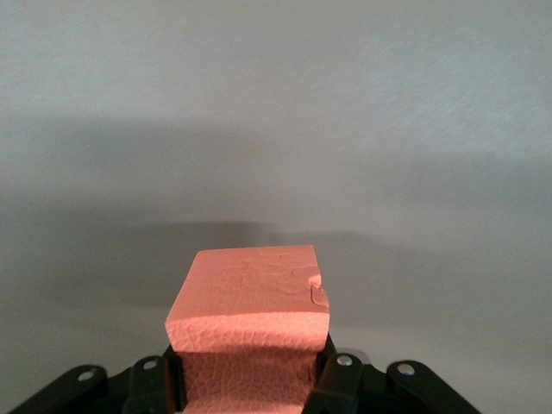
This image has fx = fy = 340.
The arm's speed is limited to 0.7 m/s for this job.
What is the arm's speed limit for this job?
The arm's speed limit is 0.7 m/s.
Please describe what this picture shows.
A salmon-orange block with a wrinkled, chipped surface sits between black gripper fingers, against a plain grey surface with soft shadows.
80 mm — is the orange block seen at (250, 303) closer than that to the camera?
nope
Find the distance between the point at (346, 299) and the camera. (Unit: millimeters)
about 246 mm
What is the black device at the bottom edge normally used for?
It is normally used for grasping and holding things.
